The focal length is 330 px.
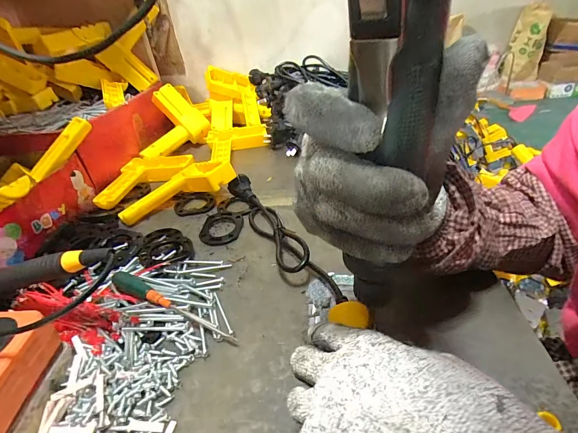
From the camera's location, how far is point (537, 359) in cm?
23.5

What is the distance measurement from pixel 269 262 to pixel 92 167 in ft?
1.07

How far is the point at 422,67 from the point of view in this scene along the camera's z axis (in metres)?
0.13

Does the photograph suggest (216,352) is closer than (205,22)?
Yes

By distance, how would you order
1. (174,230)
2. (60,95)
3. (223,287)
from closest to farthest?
(223,287) < (174,230) < (60,95)

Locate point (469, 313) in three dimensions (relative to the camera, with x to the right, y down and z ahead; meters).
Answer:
(0.155, 0.083, 0.278)

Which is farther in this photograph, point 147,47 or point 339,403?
point 147,47

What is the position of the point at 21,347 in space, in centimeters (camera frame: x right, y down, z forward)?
(-17.8, 8.7, 21.7)

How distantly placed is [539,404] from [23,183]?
0.49 meters

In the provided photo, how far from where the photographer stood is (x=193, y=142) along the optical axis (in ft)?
2.15

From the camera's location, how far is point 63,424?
0.23 meters

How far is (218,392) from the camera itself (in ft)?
0.81

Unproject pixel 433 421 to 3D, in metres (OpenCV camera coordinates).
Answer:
(0.060, 0.085, 0.135)

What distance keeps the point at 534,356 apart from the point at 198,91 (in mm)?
769

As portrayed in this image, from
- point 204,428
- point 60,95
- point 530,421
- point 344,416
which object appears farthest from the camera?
point 60,95

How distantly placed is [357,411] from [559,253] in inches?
10.32

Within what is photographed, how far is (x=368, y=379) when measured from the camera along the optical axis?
159 mm

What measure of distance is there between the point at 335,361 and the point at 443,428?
6.1 cm

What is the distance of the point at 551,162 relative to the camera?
291 mm

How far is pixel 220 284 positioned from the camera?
0.33 m

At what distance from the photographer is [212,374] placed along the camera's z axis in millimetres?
258

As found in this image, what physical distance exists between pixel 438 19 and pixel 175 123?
59.9 centimetres
